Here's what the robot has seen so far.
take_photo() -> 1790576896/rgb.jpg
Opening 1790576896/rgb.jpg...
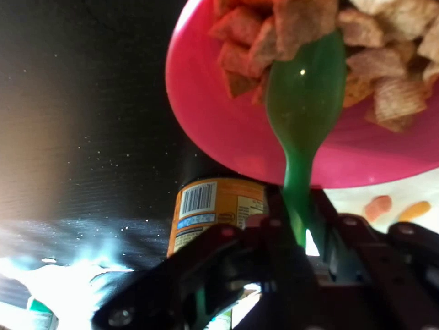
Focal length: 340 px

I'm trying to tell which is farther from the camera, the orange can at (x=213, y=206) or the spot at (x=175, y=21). The orange can at (x=213, y=206)
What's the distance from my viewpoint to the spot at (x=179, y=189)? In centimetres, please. 27 cm
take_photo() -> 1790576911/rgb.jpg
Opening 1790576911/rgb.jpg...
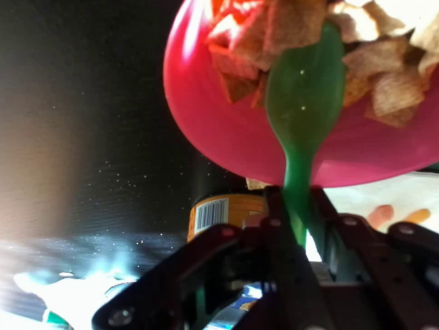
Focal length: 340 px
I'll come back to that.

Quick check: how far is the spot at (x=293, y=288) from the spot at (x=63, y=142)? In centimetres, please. 19 cm
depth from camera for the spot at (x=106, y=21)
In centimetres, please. 15 cm
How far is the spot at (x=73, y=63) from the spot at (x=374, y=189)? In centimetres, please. 21 cm
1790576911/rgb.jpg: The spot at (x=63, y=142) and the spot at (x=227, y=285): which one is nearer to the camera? The spot at (x=227, y=285)
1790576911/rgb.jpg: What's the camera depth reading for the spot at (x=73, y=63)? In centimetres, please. 17 cm
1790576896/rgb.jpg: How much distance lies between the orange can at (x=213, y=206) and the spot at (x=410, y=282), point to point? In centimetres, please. 15 cm
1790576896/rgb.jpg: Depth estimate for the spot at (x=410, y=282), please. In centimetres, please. 8 cm
